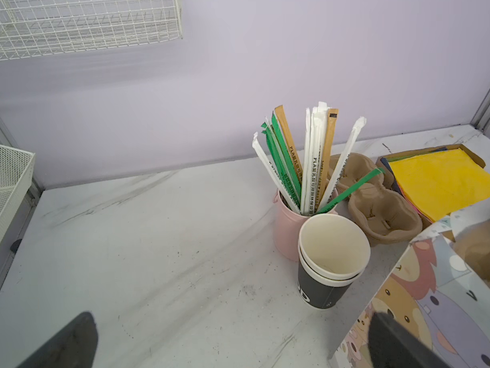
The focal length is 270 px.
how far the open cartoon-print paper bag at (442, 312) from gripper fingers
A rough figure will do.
about 158 mm
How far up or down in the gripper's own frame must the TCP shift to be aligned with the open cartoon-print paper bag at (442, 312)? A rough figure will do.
65 mm down
